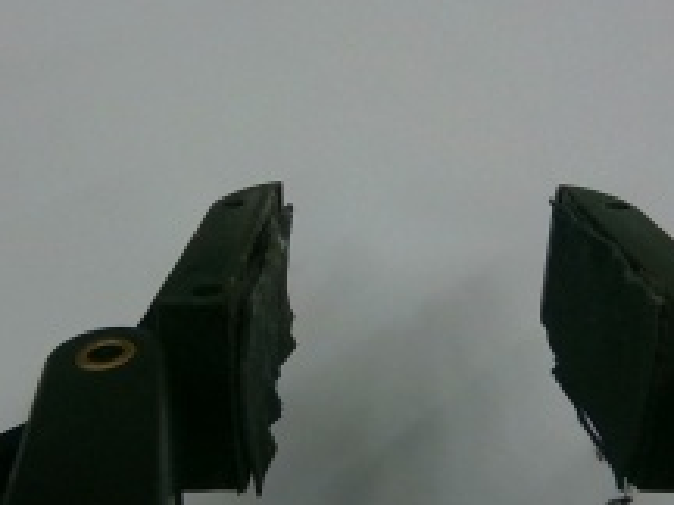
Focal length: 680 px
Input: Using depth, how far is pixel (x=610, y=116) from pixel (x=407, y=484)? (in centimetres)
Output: Around 12.3 centimetres, point to point.
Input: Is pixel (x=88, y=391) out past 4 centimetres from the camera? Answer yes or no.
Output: yes
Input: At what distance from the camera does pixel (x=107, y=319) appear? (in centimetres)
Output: Somewhere near 15.6 centimetres.
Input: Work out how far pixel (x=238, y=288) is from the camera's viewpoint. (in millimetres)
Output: It's roughly 80 millimetres from the lens.
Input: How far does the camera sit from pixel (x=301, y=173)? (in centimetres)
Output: That's 18.1 centimetres.
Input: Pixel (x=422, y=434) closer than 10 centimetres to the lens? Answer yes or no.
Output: no
